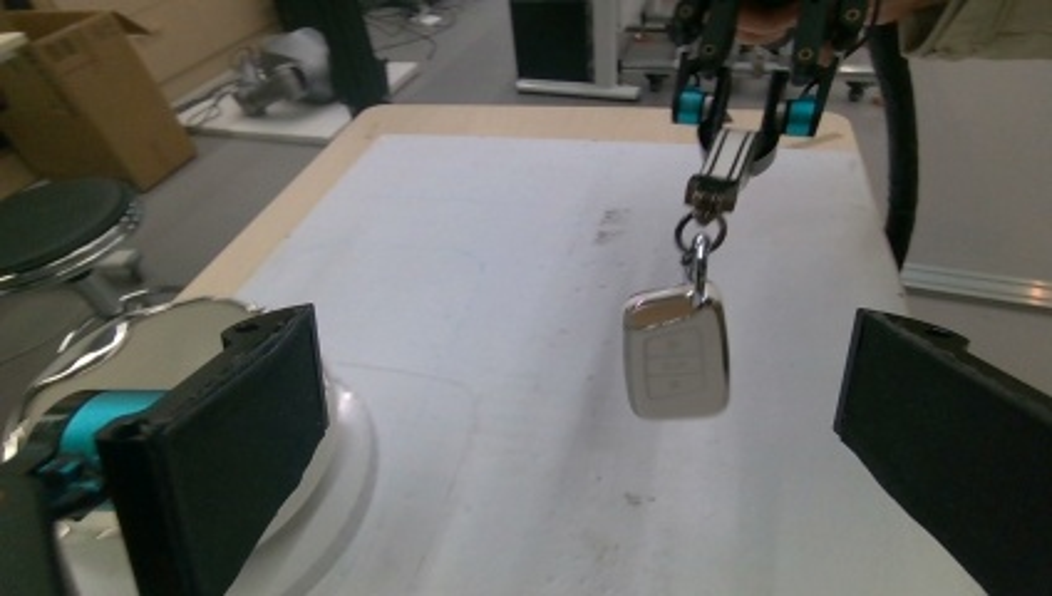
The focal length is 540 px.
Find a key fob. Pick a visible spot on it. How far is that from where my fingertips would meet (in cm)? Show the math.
Where the fingertips would meet: pixel (575, 328), depth ≈ 11.2 cm
Key fob: pixel (678, 366), depth ≈ 20.6 cm
Ahead = object depth − fingertip depth = 20.6 − 11.2 = 9.4 cm
Right of the fingertips ≈ 4.9 cm
Down from the fingertips ≈ 2.0 cm
Distance = √(ahead² + right² + down²) = √(9.4² + 4.9² + 2.0²) = 10.8 cm
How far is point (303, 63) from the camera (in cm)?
222.5
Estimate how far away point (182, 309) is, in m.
0.276
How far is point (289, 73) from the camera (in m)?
2.247
